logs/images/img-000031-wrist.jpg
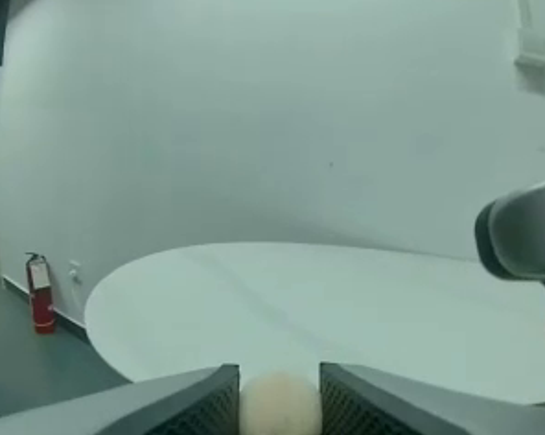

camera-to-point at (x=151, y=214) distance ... 97.2 centimetres
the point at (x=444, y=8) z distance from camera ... 57.0 centimetres
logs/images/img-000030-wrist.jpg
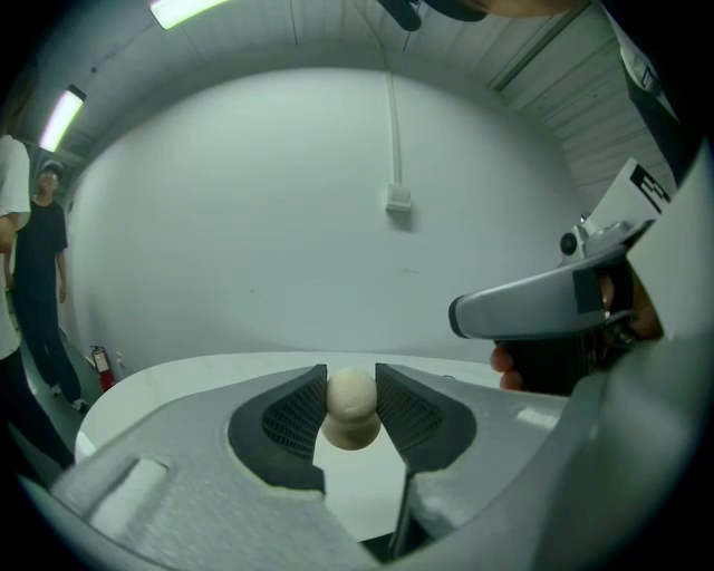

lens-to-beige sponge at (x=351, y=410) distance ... 9.7 centimetres
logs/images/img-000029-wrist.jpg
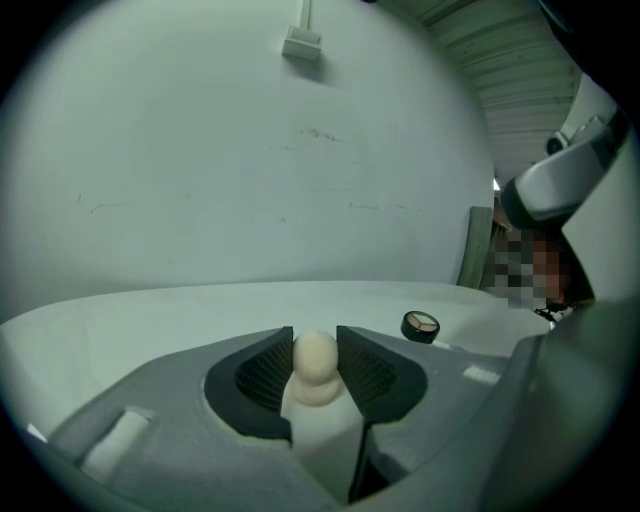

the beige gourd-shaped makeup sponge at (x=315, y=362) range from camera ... 9.8 centimetres
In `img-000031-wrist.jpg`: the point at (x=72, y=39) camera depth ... 111.9 centimetres
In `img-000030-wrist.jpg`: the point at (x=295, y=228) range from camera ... 54.9 centimetres
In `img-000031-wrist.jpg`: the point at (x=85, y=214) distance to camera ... 112.7 centimetres
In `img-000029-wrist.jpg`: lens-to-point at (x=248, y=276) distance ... 28.4 centimetres
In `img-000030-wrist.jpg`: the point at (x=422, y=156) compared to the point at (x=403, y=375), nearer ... the point at (x=403, y=375)
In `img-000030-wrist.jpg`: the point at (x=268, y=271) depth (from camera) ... 54.9 centimetres
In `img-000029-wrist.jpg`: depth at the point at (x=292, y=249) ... 30.7 centimetres
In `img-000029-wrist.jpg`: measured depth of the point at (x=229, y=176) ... 22.9 centimetres
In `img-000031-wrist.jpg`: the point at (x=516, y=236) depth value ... 6.1 centimetres
